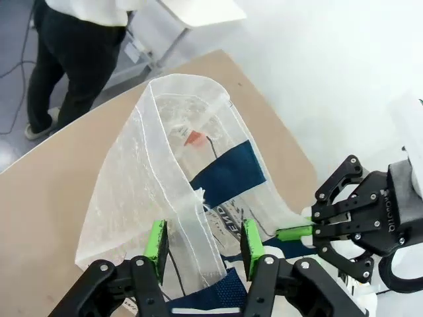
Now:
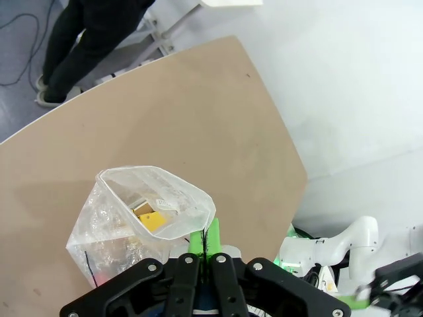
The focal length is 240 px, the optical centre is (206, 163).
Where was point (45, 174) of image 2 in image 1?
[49, 193]
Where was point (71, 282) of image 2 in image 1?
hidden
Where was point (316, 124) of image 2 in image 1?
[321, 122]
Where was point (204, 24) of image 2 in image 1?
[195, 47]
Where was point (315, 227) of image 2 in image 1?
hidden
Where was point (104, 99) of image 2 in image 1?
[97, 122]
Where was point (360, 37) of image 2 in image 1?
[344, 26]
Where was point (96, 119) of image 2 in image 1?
[92, 140]
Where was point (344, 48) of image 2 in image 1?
[331, 41]
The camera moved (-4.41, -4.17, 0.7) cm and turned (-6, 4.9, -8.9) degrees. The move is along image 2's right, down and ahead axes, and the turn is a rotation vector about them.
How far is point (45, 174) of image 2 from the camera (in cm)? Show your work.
Match in image 1: (49, 193)
Lens distortion: too large to triangulate
Estimated depth ~ 28.6 cm
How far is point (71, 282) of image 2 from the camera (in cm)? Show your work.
Match in image 1: hidden, so can't triangulate
Estimated depth ~ 27.6 cm
